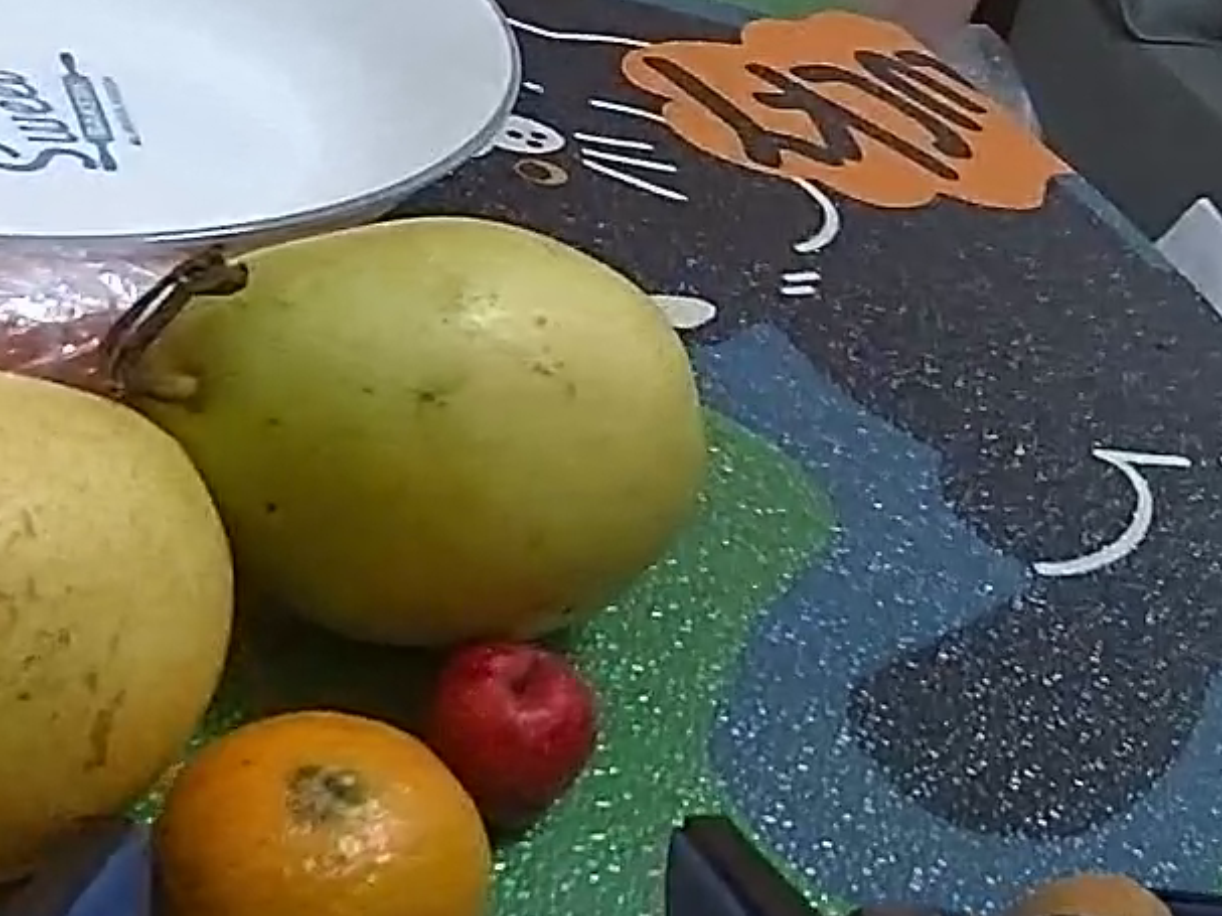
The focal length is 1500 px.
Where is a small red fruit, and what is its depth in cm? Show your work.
Position in the image: (512, 727)
Edge pixels: (449, 657), (569, 787)
Size in pixels = √((569 − 449)² + (787 − 657)²) = 177 px
Actual size ≈ 2.4 cm
Distance = focal length × actual size ÷ size in pixels = 1500 × 2.4 ÷ 177 = 20.3 cm
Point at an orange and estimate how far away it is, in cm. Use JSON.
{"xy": [329, 874], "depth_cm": 15.5}
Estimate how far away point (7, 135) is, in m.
0.30
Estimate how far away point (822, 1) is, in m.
0.50
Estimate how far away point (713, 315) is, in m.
0.32
